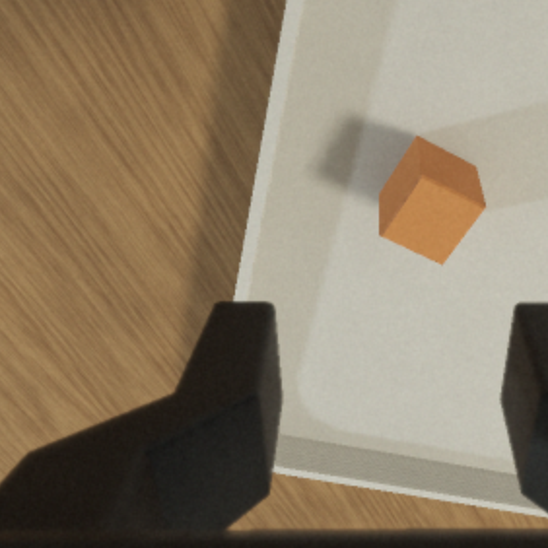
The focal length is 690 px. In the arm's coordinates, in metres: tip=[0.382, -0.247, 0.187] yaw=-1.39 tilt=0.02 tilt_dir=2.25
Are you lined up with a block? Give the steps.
Block: pixel (430, 201)
Going straight down, the gripper lands at: (387, 98)
Gap right in the image ~ 0.012 m
Gap up in the image ~ -0.020 m
Image right, in the arm's axes = (cos(yaw), sin(yaw)) = (cos(-1.39), sin(-1.39)) = (0.180, -0.984)
Image up, in the arm's axes = (-sin(yaw), cos(yaw)) = (0.984, 0.180)
Move = gap right * image right + gap up * image up = 0.012 * (0.180, -0.984) + (-0.020) * (0.984, 0.180) = (-0.018, -0.015) m
Target = tip + move = (0.382, -0.247) + (-0.018, -0.015) = (0.364, -0.262) m
Length of the move = sqrt((-0.018)**2 + (-0.015)**2) = 0.023 m
Lined up (within 0.02 m)? 0.023 >= 0.02, so no
